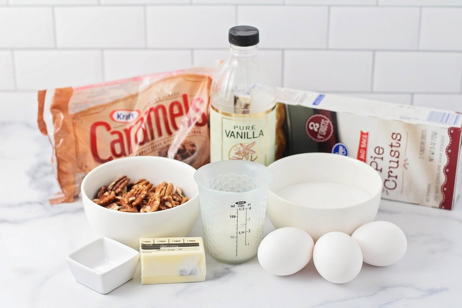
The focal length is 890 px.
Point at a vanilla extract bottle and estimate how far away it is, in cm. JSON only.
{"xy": [243, 103], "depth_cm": 91.0}
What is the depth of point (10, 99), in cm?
109.4
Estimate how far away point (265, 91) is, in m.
0.931
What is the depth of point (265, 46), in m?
1.052
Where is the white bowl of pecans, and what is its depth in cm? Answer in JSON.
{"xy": [141, 198], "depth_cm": 86.6}
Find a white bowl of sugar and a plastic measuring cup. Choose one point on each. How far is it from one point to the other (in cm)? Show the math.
White bowl of sugar: at (323, 193), depth ~ 90.6 cm
Plastic measuring cup: at (233, 208), depth ~ 81.4 cm
Gap in the image plane ~ 9.3 cm
Depth gap = 90.6 - 81.4 = 9.2 cm
Total distance = sqrt(gap in the image plane**2 + depth gap**2) = sqrt(9.3**2 + 9.2**2) = 13.1 cm
